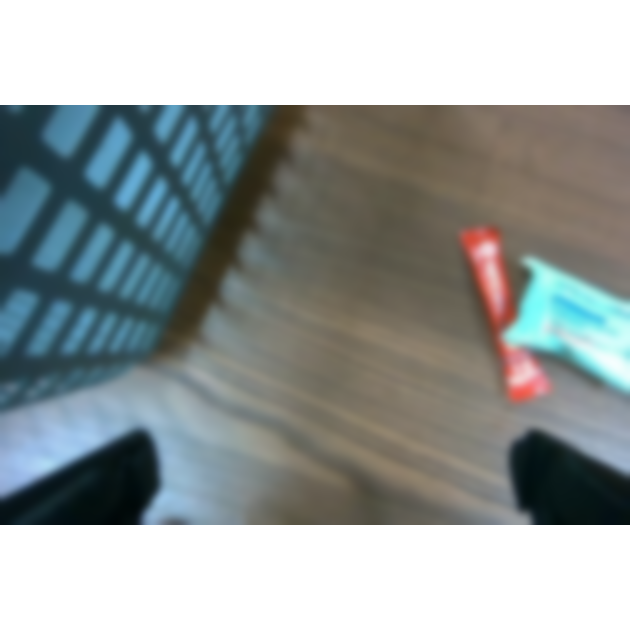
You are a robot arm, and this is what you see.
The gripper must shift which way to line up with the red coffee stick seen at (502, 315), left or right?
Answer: right
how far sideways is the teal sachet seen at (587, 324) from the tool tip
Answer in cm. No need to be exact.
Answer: right by 20cm
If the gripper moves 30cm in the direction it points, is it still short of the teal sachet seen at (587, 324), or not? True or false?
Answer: false
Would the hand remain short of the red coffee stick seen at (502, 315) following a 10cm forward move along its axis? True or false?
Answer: true
